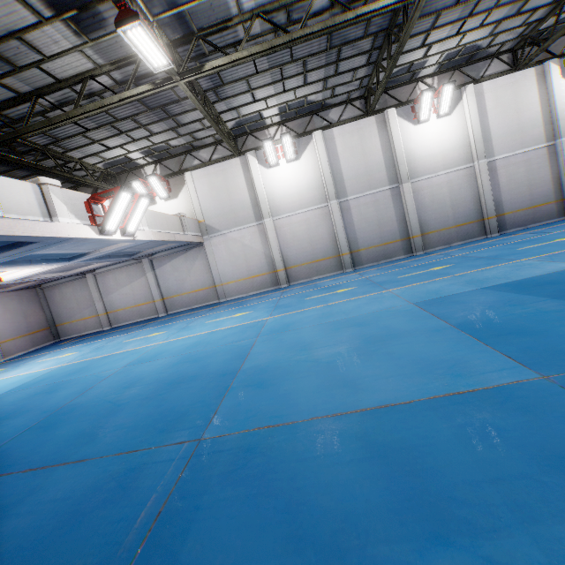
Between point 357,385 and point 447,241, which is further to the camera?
point 447,241

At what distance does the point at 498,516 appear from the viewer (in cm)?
184

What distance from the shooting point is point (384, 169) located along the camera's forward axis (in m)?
15.7

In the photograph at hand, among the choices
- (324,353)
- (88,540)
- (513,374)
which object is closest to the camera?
(88,540)

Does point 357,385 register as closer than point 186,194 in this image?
Yes

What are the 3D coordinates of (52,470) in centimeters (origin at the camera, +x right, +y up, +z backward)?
(-302, -246, -371)

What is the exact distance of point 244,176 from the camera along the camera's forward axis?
16.5 m

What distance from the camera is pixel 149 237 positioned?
11352mm

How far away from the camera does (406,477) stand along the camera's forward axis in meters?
2.29

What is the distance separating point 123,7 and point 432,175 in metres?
15.0

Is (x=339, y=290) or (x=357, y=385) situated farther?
(x=339, y=290)

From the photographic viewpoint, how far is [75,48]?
8102 mm

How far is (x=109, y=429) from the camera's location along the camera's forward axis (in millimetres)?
4441

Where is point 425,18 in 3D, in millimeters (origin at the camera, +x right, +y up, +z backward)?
(5311, 9849, -10523)

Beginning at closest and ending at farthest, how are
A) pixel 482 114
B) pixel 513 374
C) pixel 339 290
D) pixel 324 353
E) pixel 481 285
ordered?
pixel 513 374 < pixel 324 353 < pixel 481 285 < pixel 339 290 < pixel 482 114

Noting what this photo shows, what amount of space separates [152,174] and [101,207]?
302 inches

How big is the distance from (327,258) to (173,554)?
602 inches

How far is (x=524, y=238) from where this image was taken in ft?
40.0

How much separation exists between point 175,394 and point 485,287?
23.9 feet

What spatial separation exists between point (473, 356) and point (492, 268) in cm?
600

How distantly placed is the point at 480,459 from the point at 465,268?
853 centimetres

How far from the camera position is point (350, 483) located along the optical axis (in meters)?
2.37

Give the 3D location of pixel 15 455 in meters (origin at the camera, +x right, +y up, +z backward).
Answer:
(-4.15, -2.68, -4.39)
